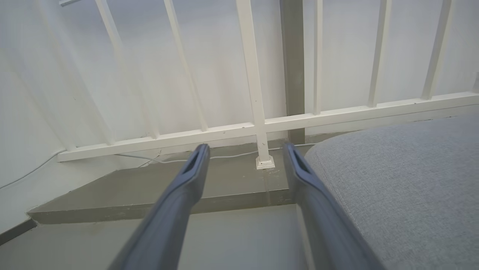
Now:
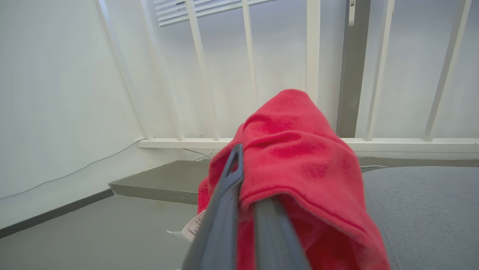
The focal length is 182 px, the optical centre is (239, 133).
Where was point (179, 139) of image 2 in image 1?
[109, 144]
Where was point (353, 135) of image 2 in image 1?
[303, 111]
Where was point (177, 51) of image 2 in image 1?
[93, 36]
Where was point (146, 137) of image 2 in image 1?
[66, 148]
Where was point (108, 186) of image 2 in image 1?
[27, 217]
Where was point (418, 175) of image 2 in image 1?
[370, 135]
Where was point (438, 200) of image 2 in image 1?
[397, 158]
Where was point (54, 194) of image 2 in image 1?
out of view
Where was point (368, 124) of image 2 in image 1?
[314, 96]
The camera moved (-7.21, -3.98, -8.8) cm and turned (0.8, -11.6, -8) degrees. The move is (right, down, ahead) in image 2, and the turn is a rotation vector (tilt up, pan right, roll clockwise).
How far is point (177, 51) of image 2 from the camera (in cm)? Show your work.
In image 1: (93, 36)
Lens distortion: too large to triangulate
Depth by eye: about 92.1 cm
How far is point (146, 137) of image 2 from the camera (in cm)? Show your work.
In image 1: (66, 148)
Lens distortion: too large to triangulate
Depth by eye: about 95.2 cm
